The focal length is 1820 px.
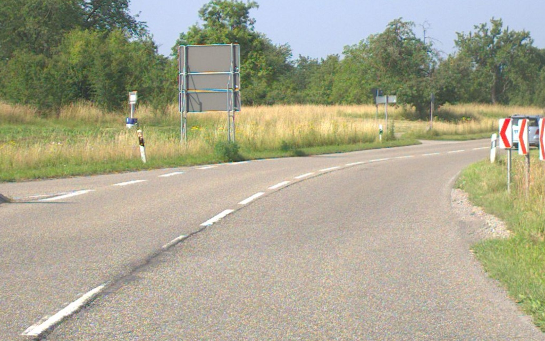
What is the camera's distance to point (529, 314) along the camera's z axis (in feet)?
46.9

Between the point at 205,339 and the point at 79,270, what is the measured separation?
5584 millimetres

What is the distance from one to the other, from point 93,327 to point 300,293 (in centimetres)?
312

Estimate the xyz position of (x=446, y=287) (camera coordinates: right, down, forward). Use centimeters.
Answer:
(159, 106, 1668)

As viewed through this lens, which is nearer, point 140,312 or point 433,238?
point 140,312

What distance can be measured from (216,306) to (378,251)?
653cm

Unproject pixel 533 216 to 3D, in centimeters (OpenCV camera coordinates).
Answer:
(363, 63, 2541)

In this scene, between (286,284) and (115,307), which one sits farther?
(286,284)

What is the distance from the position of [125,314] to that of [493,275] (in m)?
5.08

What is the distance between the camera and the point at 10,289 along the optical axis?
15.9m

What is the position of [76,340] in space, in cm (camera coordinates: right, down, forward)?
(-132, 114, 1231)

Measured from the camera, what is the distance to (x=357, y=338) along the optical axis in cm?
1267

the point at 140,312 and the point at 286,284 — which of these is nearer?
the point at 140,312

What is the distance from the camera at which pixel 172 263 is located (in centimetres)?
1907

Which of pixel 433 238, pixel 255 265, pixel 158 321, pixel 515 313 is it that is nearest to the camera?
pixel 158 321

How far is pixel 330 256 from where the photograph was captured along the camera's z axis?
20.1 metres

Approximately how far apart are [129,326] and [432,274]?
17.7 feet

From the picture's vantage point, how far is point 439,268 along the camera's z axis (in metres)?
18.8

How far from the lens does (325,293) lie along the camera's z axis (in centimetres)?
1583

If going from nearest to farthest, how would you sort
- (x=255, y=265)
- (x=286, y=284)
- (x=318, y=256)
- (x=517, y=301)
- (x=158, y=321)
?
(x=158, y=321) < (x=517, y=301) < (x=286, y=284) < (x=255, y=265) < (x=318, y=256)

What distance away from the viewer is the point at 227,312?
14267mm

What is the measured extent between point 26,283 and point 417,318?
417cm

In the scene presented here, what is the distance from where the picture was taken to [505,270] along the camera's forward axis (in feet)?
58.6
